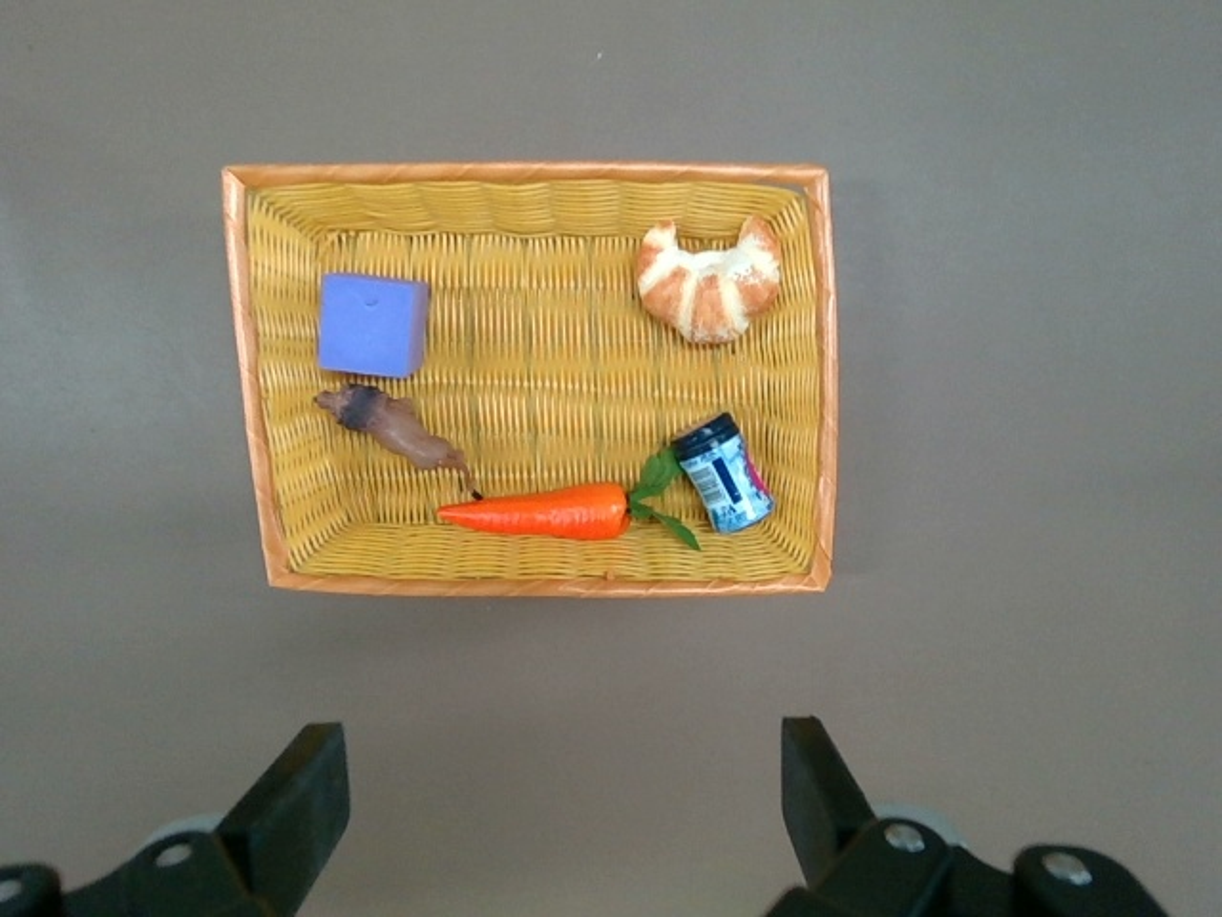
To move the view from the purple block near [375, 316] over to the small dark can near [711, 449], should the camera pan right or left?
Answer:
Right
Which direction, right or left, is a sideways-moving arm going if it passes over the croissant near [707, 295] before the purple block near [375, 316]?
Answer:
Left
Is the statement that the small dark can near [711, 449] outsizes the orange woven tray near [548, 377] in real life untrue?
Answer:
Yes
